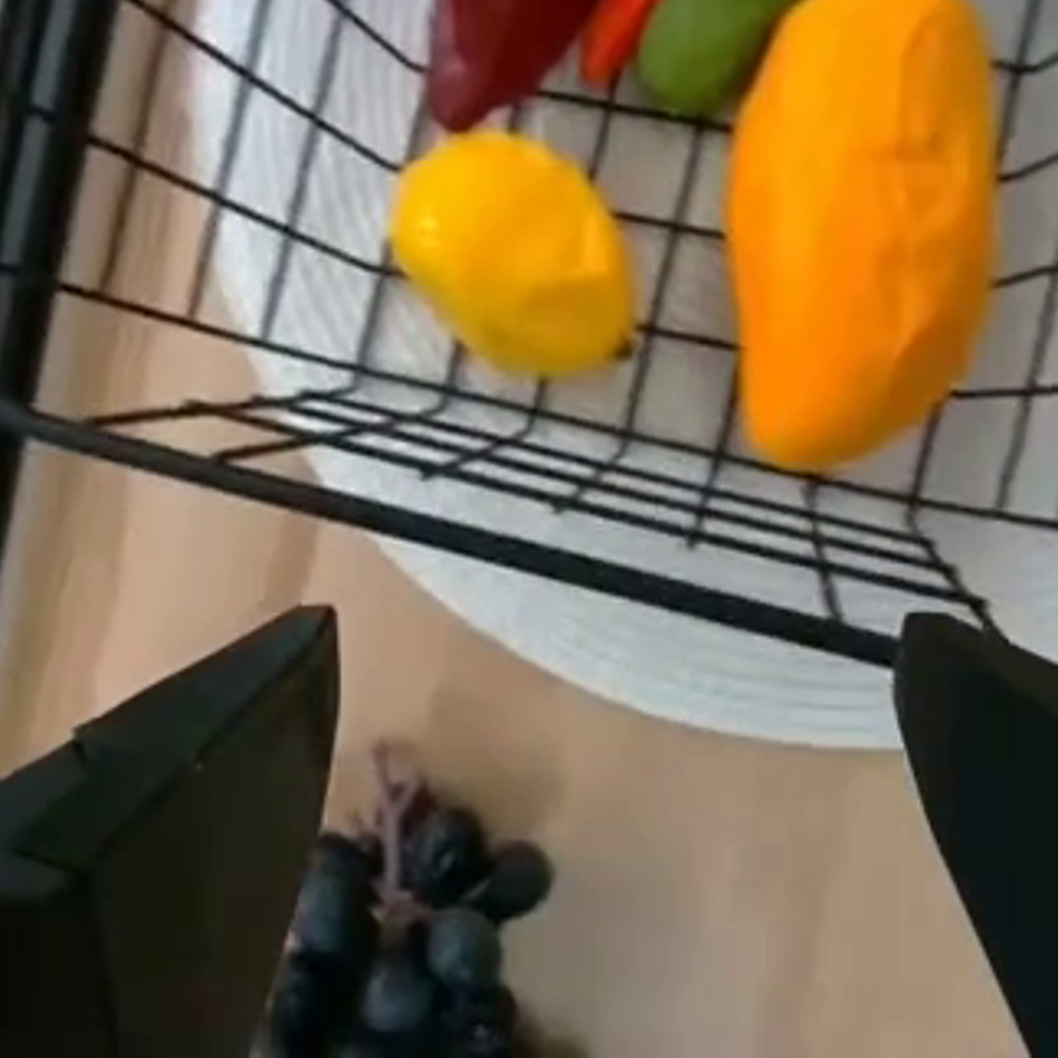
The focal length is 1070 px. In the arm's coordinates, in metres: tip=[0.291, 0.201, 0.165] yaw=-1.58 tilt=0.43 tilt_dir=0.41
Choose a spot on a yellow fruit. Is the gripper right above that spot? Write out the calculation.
Yellow fruit: pixel (512, 250)
Spot straight below the gripper: (677, 617)
Gap right in the image: about -0.043 m
Gap up in the image: about 0.078 m
Image right, in the arm's axes = (cos(yaw), sin(yaw)) = (cos(-1.58), sin(-1.58)) = (-0.009, -1.000)
Image up, in the arm's axes = (-sin(yaw), cos(yaw)) = (1.000, -0.009)
Move = gap right * image right + gap up * image up = -0.043 * (-0.009, -1.000) + 0.078 * (1.000, -0.009) = (0.078, 0.042) m
Target = tip + move = (0.291, 0.201) + (0.078, 0.042) = (0.369, 0.243) m
Distance to move = sqrt(0.078^2 + 0.042^2) = 0.089 m
Lined up (within 0.02 m)? 0.089 >= 0.02, so no
